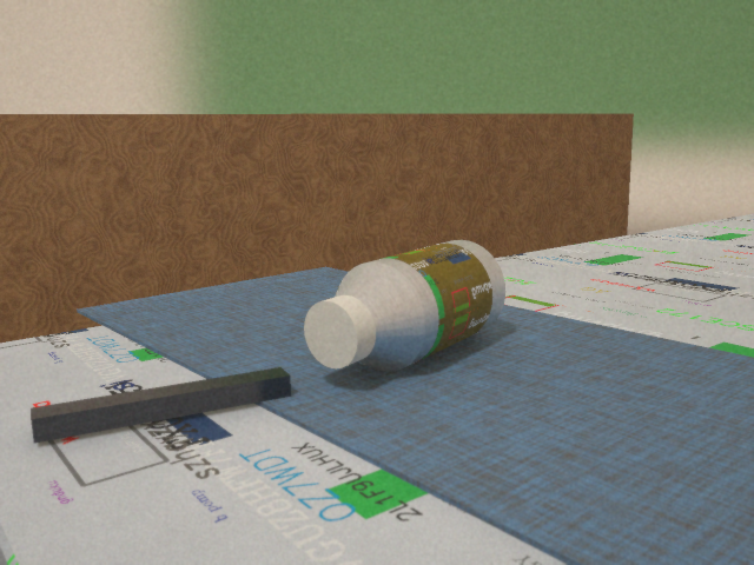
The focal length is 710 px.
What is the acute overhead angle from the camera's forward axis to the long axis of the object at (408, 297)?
37 deg

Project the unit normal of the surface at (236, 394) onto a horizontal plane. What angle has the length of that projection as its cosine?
0 deg

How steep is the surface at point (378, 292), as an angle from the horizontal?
43 deg

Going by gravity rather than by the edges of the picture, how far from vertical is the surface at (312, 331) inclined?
0 deg

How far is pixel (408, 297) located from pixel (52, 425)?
15 centimetres

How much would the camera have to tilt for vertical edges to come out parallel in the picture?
12 deg

